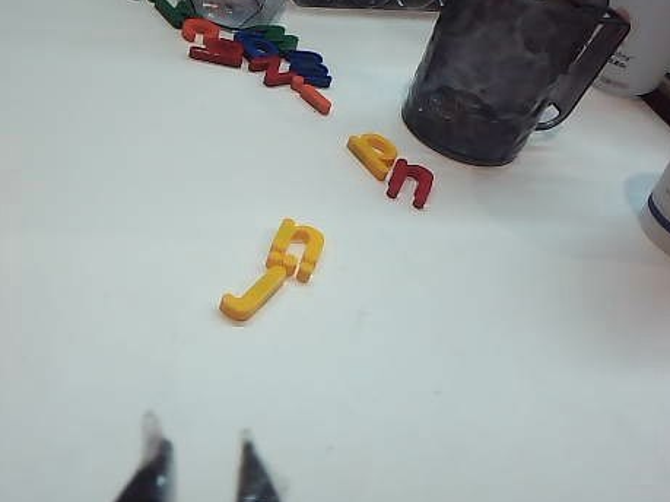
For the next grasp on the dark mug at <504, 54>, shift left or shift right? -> My answer: right.
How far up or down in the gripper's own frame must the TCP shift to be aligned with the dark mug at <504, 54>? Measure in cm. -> It's 3.4 cm down.
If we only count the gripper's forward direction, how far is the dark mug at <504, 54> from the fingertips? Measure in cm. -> The dark mug at <504, 54> is 25.9 cm ahead.
